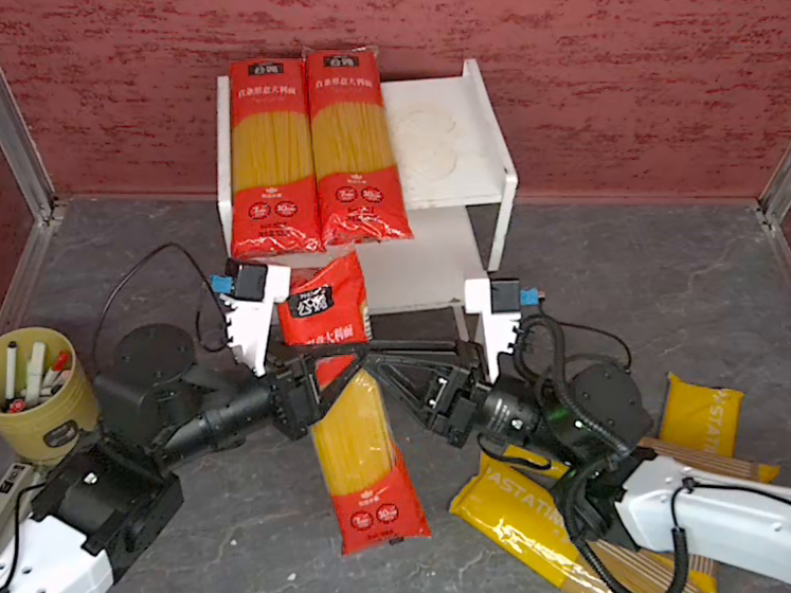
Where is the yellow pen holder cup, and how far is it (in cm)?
(12, 373), 89.7 cm
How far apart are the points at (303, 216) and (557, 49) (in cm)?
51.2
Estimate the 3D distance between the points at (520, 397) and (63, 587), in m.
0.37
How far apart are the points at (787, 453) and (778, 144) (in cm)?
49.1
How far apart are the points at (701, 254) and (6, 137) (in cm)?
106.3
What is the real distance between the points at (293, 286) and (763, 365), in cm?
73.2
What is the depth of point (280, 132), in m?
0.80
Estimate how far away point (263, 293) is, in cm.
62.1
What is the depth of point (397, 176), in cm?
78.0
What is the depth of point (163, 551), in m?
0.88
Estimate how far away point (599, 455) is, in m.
0.61
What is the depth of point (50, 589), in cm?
48.8
